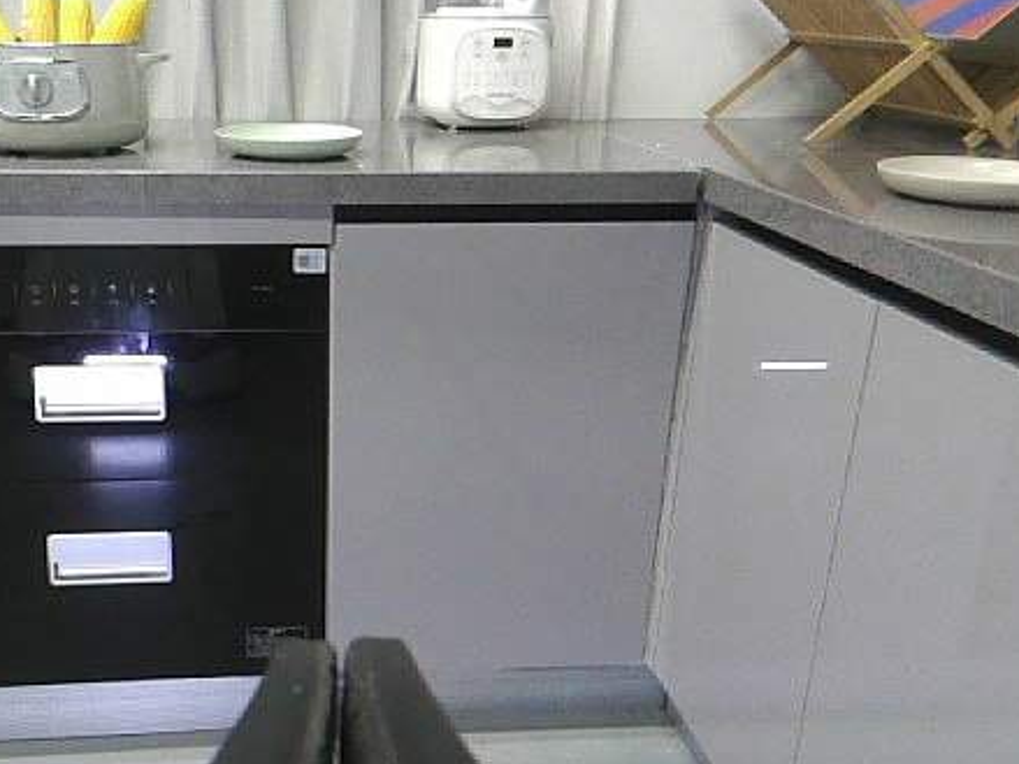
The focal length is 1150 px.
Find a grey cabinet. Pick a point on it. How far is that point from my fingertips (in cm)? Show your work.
Where the fingertips would meet: at (348, 723), depth ≈ 12.0 cm
Grey cabinet: at (509, 453), depth ≈ 156.8 cm
Ahead = object depth − fingertip depth = 156.8 − 12.0 = 144.8 cm
Right of the fingertips ≈ 21.9 cm
Down from the fingertips ≈ -0.6 cm
Distance = √(ahead² + right² + down²) = √(144.8² + 21.9² + (-0.6)²) = 146.4 cm
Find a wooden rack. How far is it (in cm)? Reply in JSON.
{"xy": [855, 33], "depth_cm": 169.3}
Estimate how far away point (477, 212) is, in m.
1.45
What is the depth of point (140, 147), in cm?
161.2
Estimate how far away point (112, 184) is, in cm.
138.7
